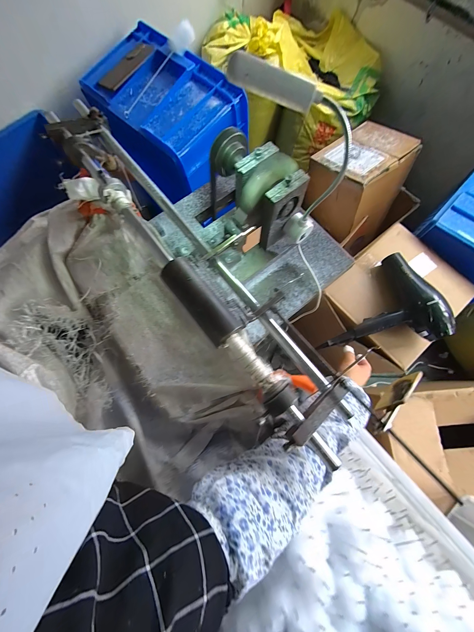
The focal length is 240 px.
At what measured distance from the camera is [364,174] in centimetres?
71.9

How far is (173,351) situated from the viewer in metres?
0.398

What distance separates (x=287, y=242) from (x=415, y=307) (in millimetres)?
333

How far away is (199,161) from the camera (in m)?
0.637

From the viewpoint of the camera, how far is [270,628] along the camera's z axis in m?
0.315

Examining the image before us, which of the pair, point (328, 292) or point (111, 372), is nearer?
point (111, 372)

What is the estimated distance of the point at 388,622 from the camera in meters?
0.343

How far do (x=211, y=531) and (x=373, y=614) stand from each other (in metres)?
0.372

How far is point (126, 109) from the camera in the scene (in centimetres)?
61.9

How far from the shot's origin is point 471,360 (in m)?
0.884

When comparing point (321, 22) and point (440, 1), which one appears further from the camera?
point (321, 22)

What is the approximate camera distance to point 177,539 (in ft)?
0.646

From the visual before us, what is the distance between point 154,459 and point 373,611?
1.313 feet

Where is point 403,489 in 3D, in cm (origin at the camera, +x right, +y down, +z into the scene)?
(30.5, 31.6, 43.3)

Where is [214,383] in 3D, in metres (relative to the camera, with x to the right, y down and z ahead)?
(-0.035, 0.105, 0.372)

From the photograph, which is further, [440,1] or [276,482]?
[440,1]

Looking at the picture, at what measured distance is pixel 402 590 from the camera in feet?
1.196

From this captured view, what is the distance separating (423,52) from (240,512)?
1289 millimetres

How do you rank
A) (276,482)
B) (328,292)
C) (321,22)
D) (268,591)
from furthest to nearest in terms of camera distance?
(321,22), (328,292), (268,591), (276,482)

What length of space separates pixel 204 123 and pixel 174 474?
76.1 cm

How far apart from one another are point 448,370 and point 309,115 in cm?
112.8

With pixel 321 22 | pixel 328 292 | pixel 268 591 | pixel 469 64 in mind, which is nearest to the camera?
pixel 268 591

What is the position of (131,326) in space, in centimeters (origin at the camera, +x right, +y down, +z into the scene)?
(-18.3, 1.8, 41.1)
